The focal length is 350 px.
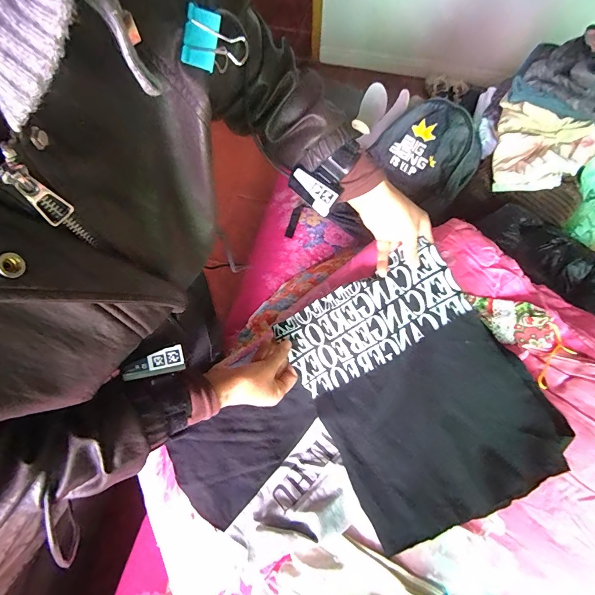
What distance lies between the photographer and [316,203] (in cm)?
44.6

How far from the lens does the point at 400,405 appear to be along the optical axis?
480 millimetres

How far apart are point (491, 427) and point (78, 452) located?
46.2 centimetres

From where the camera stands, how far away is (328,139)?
0.422 metres

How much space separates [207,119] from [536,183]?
2.701 ft

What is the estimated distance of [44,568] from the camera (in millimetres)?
957

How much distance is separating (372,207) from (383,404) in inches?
10.74

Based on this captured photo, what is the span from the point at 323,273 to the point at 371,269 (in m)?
0.314

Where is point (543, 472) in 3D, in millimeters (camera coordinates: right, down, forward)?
(291, 207, 412)

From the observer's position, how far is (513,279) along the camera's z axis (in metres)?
0.529

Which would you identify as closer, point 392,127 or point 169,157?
point 169,157

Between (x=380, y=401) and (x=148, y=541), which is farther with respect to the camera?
(x=148, y=541)

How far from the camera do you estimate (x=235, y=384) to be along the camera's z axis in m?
0.414

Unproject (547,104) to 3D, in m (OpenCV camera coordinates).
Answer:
(0.571, -0.441, 0.794)

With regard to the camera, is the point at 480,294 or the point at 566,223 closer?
the point at 480,294

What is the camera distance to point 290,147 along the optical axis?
428 millimetres

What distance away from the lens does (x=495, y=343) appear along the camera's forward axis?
463mm

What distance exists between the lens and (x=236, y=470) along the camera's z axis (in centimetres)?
50.9

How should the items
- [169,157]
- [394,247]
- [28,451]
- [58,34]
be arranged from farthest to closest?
[394,247] > [28,451] > [169,157] > [58,34]

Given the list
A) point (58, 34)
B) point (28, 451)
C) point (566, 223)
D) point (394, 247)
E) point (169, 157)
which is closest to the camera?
point (58, 34)

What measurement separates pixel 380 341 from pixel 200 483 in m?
0.331

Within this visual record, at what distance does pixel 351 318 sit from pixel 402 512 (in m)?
0.261

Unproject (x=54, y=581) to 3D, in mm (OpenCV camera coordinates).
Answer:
(-670, 782, 957)
